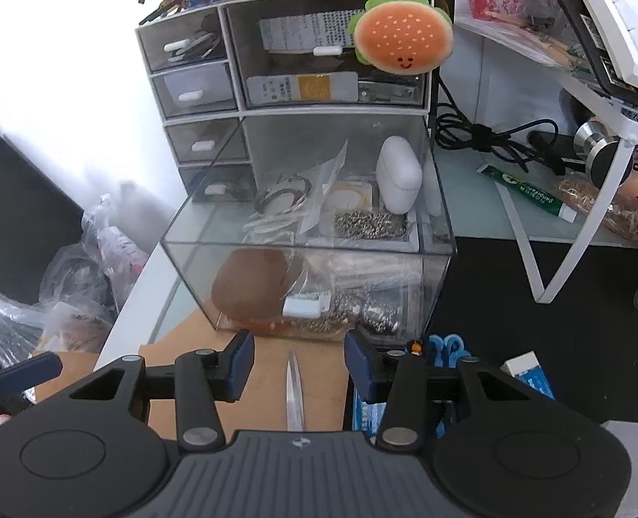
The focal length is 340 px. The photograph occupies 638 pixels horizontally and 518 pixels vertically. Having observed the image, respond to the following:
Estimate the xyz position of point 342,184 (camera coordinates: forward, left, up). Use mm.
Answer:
(278, -20, 62)

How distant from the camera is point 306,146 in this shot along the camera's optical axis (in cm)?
27.0

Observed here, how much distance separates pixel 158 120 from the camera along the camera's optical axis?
1.399 ft

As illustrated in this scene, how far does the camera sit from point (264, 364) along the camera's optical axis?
20.7 cm

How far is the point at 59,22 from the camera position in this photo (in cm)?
29.2

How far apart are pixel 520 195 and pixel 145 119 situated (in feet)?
1.652

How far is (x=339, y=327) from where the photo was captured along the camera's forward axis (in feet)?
0.649

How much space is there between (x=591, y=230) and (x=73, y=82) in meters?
0.649

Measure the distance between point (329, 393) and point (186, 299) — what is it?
0.133m

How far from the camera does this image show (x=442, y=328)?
213 mm

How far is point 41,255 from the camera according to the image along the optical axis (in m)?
0.483

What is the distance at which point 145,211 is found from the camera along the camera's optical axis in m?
0.568

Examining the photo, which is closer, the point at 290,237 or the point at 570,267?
the point at 570,267

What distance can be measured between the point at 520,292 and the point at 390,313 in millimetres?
122

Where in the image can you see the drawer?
(306, 240)

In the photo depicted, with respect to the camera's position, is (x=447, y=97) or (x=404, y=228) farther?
(x=447, y=97)

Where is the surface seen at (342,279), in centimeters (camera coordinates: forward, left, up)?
(16.2, -1.1, -1.0)

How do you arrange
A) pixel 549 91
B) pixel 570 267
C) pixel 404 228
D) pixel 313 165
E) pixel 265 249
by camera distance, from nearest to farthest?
1. pixel 265 249
2. pixel 570 267
3. pixel 404 228
4. pixel 313 165
5. pixel 549 91
